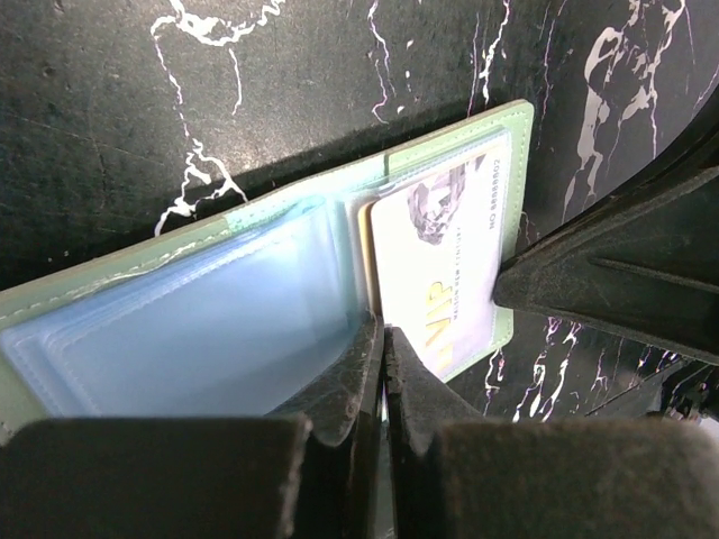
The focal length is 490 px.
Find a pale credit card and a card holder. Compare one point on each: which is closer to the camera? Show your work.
Pale credit card: at (436, 219), depth ≈ 14.9 cm
Card holder: at (205, 339), depth ≈ 12.3 cm
Comparison: 12.3 < 14.9
Closer: card holder
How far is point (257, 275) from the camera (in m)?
0.125
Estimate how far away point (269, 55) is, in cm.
10.8
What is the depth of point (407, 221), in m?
0.142
